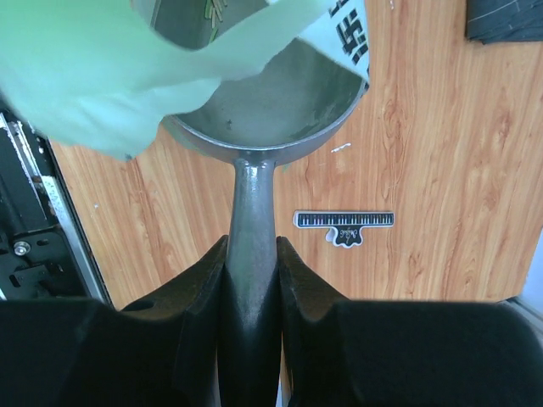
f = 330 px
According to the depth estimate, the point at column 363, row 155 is 405 millimeters from the camera.
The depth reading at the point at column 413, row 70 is 379 millimeters.
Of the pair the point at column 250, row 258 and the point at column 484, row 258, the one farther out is the point at column 484, row 258.
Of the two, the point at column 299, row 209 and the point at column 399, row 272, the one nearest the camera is the point at column 299, row 209.
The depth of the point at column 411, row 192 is 454 millimeters.
